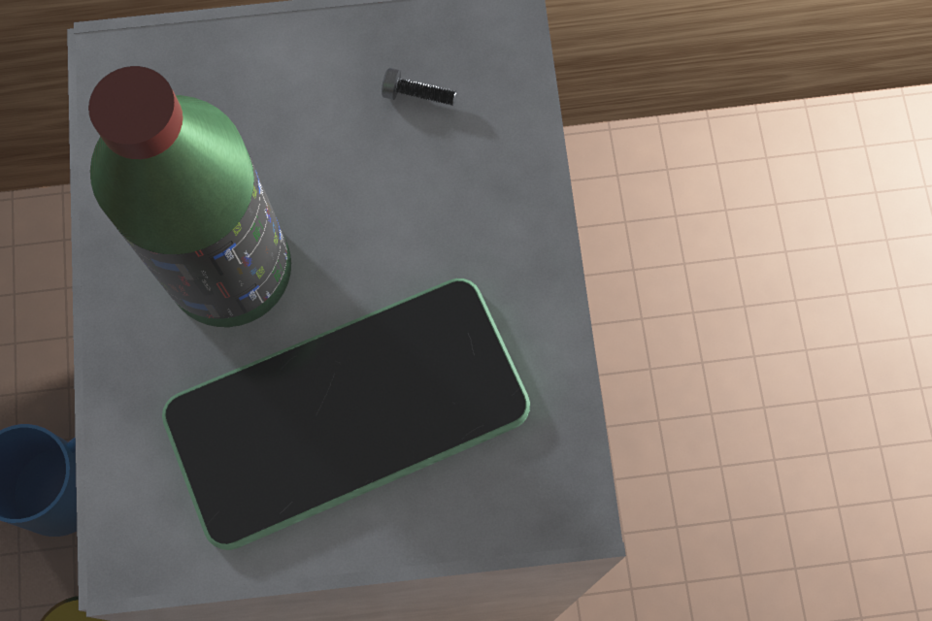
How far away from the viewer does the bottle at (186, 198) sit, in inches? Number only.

18.4

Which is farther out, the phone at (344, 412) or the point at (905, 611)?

point at (905, 611)

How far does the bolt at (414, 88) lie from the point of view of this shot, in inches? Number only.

24.4

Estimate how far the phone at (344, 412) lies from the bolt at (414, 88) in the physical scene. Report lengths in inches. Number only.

6.5

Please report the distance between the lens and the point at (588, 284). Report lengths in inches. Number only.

48.1

